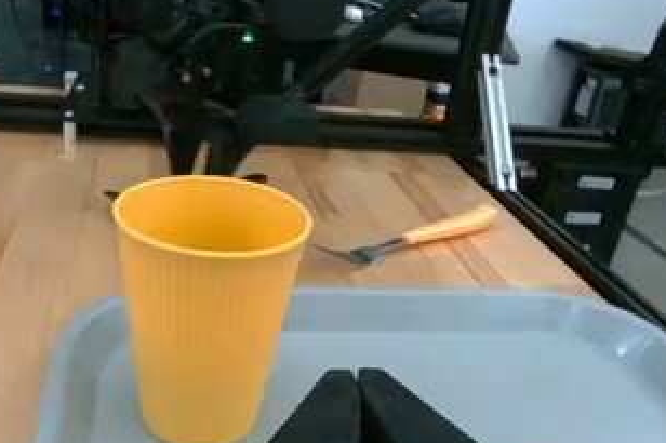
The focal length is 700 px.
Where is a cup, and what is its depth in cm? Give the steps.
Location: (210, 227)
Opposite edges: (206, 176), (242, 437)
Apparent span = √((242 - 206)² + (437 - 176)²) = 263 px
Real span ≈ 12.2 cm
Distance from the camera = focal length · real span / apparent span = 700 · 12.2 / 263 = 32.5 cm
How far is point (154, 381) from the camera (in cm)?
30.7
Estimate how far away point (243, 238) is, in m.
0.325
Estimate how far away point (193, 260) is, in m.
0.262
